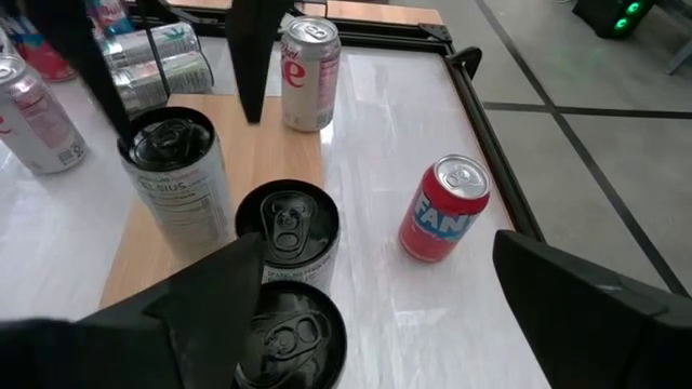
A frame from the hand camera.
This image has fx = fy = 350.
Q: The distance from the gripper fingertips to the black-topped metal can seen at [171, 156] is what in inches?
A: 5.7in
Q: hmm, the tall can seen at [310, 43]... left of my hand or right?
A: Left
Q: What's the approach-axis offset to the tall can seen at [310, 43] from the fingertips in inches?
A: 11.4in
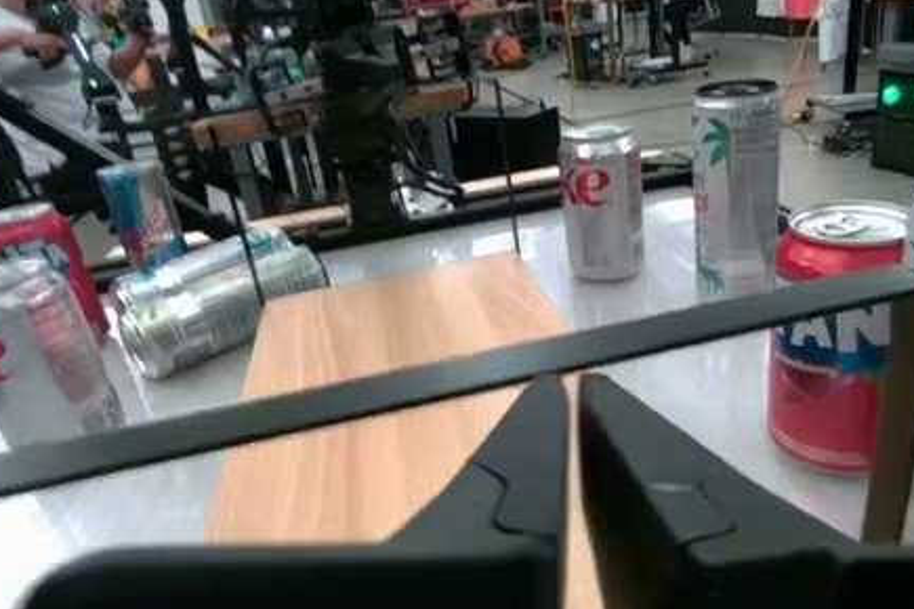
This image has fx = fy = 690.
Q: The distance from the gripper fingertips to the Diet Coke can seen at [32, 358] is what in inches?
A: 16.0in
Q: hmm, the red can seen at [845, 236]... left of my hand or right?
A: Right
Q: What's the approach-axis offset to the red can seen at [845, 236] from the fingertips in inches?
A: 9.3in
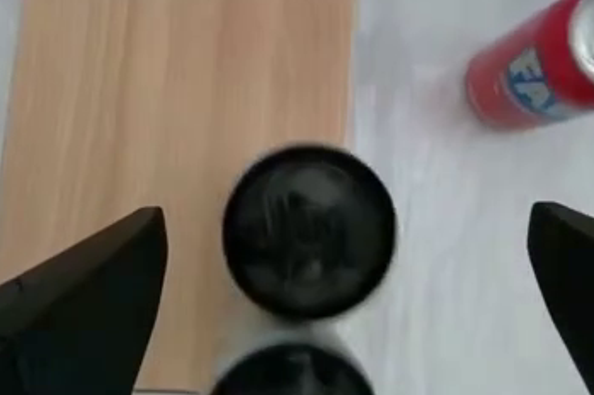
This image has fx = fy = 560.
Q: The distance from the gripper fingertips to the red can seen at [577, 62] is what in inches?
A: 8.4in
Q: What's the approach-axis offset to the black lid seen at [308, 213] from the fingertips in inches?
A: 2.2in
